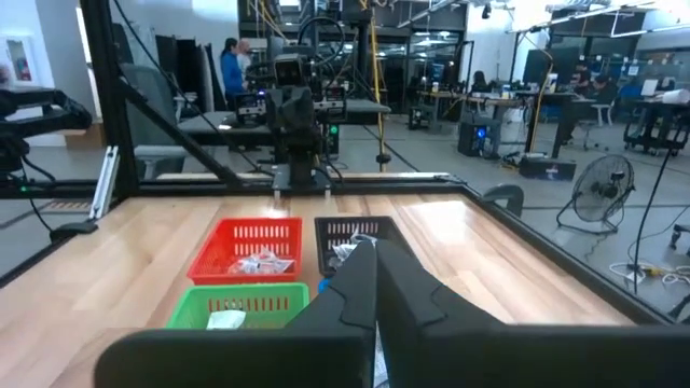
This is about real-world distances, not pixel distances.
The straight-line distance between the point at 43,58 and the point at 611,58 is 6.23 m.
Looking through the camera, the point at 567,52 is about 4.09 m away.
As the crow flies, the point at 631,46 to the point at 521,179 is 2.26 m.
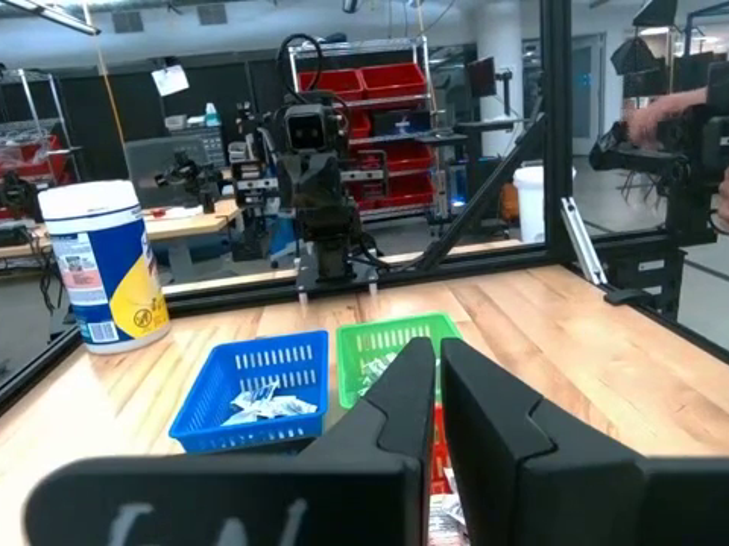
The straight-line distance between the point at 606,237 and the point at 336,153 is 0.47 m.
Looking through the camera, the point at 336,153 is about 0.58 m away.
As the crow flies, the point at 97,434 to the point at 211,31 is 3.81 m.
